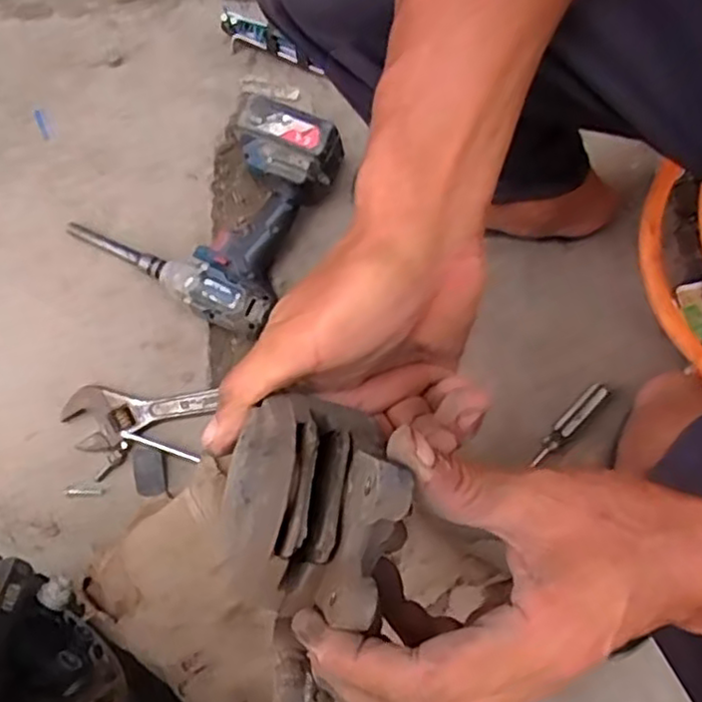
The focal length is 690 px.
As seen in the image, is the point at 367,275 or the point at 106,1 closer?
the point at 367,275

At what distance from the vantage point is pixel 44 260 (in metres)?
0.800

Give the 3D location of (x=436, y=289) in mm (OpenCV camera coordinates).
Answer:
(36, -26, 289)

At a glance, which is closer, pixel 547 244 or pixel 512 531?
pixel 512 531

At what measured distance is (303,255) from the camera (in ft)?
2.614

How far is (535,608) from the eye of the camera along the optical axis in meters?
0.232

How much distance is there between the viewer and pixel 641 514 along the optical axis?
0.855 ft

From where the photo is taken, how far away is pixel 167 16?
33.27 inches

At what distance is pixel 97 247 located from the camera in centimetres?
78.7

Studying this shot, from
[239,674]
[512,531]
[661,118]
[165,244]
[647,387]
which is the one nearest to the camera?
[512,531]

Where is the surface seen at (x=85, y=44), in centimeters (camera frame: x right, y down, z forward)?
(-32.3, -37.2, 84.1)

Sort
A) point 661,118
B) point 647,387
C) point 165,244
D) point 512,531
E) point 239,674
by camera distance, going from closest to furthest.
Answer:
point 512,531 → point 661,118 → point 239,674 → point 647,387 → point 165,244

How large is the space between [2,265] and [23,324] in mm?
79

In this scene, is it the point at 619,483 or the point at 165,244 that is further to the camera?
the point at 165,244

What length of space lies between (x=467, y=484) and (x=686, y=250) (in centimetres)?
65.0

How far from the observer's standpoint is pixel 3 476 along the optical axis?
751 millimetres

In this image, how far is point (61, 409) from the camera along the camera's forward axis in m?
0.760

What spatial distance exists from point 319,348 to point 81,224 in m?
0.617

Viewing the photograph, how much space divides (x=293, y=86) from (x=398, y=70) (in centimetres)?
57.0

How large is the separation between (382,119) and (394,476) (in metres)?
0.154

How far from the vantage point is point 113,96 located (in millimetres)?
834

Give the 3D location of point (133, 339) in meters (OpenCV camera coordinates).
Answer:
(-0.243, -0.013, 0.774)

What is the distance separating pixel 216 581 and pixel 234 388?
9.74 inches
